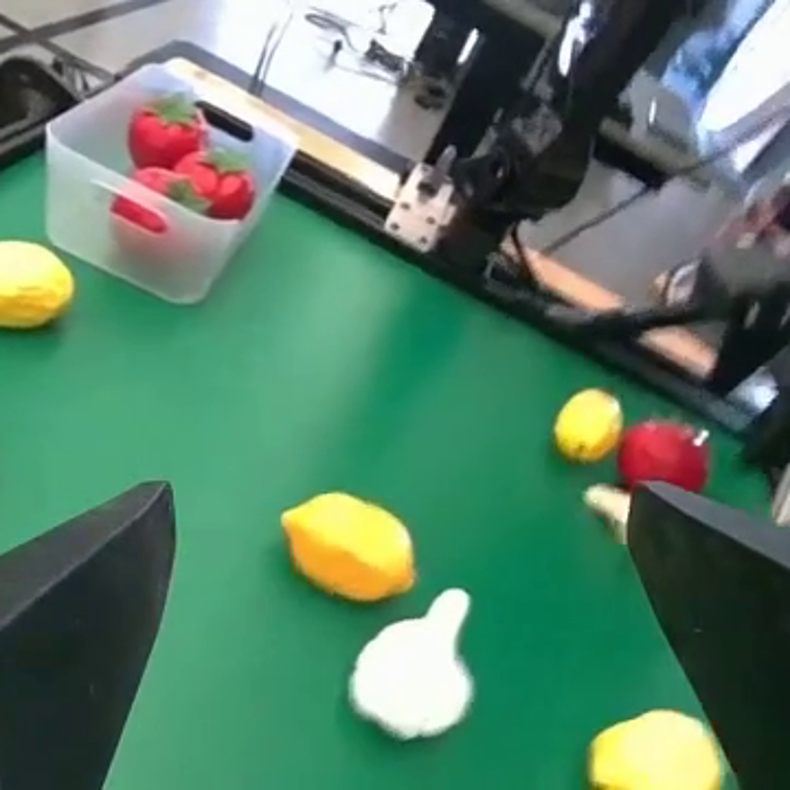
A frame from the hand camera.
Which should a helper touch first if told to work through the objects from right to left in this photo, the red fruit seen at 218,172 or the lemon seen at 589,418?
the lemon
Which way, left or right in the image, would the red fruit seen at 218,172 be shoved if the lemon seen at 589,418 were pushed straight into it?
left
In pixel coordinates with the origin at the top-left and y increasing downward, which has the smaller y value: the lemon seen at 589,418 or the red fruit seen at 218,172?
the red fruit
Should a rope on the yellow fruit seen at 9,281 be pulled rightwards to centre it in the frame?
yes
